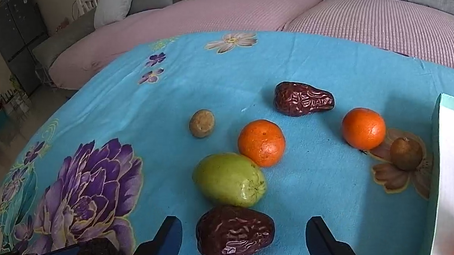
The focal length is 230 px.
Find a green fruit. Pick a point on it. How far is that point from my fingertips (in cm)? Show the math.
Where the fingertips would meet: at (243, 224), depth ≈ 12.9 cm
Green fruit: at (230, 179), depth ≈ 14.2 cm
Ahead = object depth - fingertip depth = 14.2 - 12.9 = 1.3 cm
Right of the fingertips ≈ -0.8 cm
Down from the fingertips ≈ -2.5 cm
Distance = √(ahead² + right² + down²) = √(1.3² + (-0.8)² + (-2.5)²) = 2.9 cm
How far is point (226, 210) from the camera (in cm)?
12.8
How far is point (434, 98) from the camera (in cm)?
18.4
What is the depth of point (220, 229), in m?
0.122
